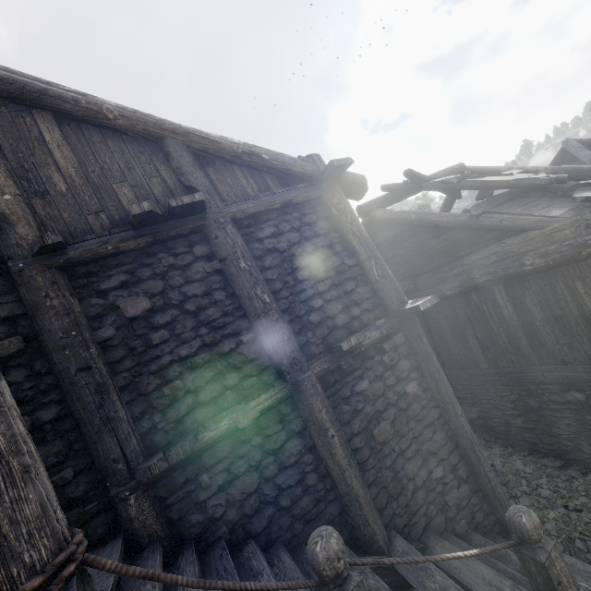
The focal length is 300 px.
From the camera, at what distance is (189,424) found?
12.6 feet

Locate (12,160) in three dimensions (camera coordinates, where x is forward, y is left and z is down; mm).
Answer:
(3855, 3693, -1765)

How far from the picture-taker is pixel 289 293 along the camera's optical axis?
4.87 m

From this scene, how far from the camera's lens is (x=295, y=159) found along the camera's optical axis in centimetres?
554

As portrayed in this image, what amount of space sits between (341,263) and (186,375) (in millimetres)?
3208

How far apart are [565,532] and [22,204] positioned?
1012 cm

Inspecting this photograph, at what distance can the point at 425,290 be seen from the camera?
8.81m

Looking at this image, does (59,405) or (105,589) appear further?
(59,405)

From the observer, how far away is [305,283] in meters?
5.03

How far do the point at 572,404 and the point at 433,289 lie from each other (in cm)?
384

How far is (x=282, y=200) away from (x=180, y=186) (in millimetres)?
1671

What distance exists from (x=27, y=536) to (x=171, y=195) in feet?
13.8

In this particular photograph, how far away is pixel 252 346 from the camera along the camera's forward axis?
14.5 feet

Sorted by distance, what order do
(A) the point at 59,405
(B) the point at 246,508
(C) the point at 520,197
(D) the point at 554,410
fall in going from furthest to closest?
(C) the point at 520,197 > (D) the point at 554,410 > (B) the point at 246,508 > (A) the point at 59,405

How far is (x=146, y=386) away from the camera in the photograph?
149 inches

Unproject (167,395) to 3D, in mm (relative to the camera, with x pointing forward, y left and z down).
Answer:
(3814, 1651, 1293)

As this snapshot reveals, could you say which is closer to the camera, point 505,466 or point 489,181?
point 489,181

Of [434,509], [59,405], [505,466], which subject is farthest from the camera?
[505,466]

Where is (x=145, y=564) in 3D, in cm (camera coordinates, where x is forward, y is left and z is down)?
(298, 152, 272)

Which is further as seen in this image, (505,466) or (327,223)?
(505,466)

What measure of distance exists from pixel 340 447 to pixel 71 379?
3602mm

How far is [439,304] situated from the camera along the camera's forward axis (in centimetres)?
853

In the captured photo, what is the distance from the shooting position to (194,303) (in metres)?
4.30
